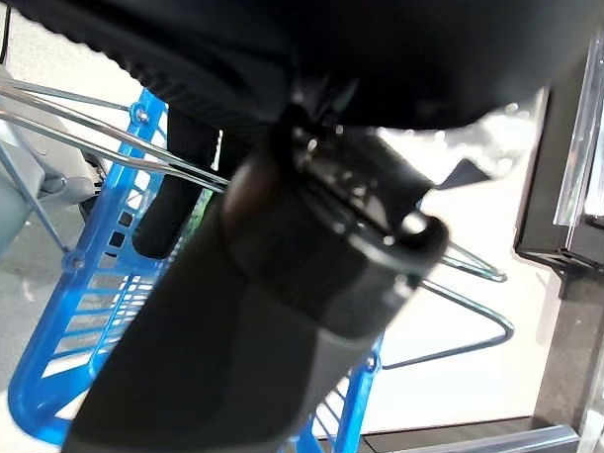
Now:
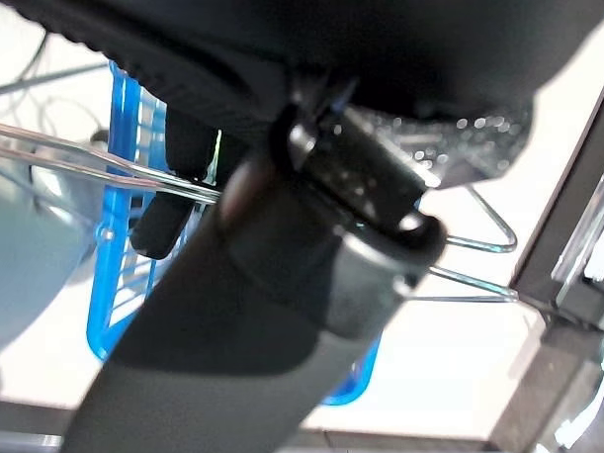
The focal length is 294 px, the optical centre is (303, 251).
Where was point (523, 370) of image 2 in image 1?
[551, 333]
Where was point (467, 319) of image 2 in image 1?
[481, 289]
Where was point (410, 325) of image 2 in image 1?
[425, 306]
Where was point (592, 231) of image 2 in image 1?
[581, 171]
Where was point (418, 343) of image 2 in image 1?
[438, 323]
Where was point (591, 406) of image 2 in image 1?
out of view
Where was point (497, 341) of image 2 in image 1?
[517, 307]
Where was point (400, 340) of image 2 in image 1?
[419, 323]
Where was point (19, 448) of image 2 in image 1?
out of view
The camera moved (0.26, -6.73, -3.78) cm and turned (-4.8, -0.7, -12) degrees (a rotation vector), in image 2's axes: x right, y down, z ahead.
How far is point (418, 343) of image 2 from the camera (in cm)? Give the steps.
In image 1: (438, 323)
Lens distortion: small
With the camera's turn undone = (438, 323) rotated by (4.8, 0.7, 12) degrees = (424, 324)
Parallax in y = 324 − 343 = -19 px
Pixels from centre = 324 − 251 = 73 px
Depth = (focal length × move down − pixels from centre × move ahead) ÷ parallax = (294 × (-6.73) − 73 × (-3.78)) ÷ (-19) = (-1978.62 − (-275.94)) ÷ (-19) = -1702.68 ÷ (-19) = 89.6 cm
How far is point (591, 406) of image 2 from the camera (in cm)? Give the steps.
In image 1: out of view, so can't triangulate
Estimated depth ≈ 110.4 cm
